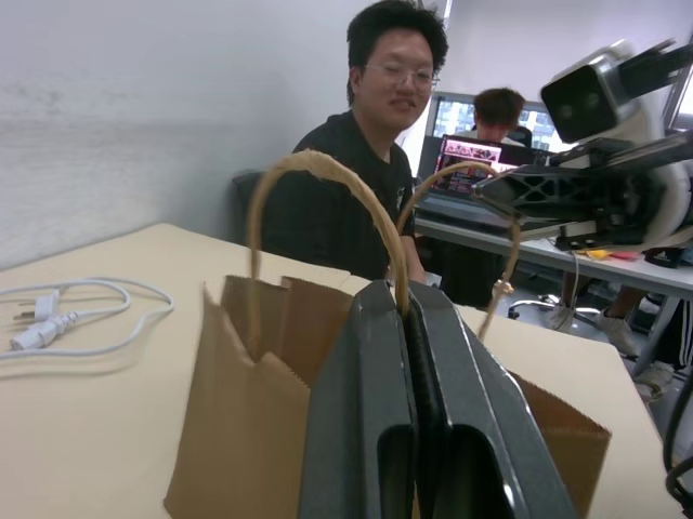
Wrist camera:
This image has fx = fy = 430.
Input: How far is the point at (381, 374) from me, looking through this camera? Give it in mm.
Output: 62
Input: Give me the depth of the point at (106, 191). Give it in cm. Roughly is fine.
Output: 75
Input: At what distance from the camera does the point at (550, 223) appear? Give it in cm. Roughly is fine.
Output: 26
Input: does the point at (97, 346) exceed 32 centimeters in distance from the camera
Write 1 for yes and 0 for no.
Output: 1
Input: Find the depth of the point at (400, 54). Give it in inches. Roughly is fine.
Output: 33
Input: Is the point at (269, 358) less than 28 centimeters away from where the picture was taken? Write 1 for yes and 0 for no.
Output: 1
